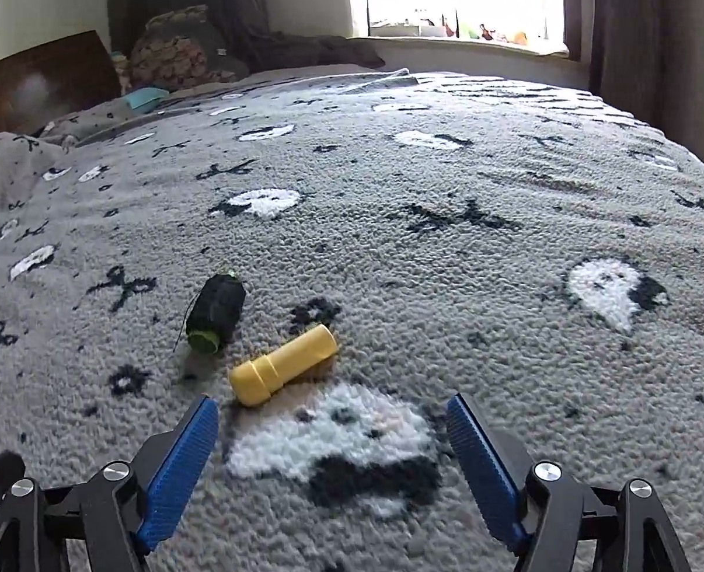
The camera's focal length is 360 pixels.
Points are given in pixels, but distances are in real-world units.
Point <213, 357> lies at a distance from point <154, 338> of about 5cm.
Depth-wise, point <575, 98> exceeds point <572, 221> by 50cm.
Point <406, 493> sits 13cm from the camera.
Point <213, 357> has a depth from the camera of 19cm.
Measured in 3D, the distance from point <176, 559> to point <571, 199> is 40cm.
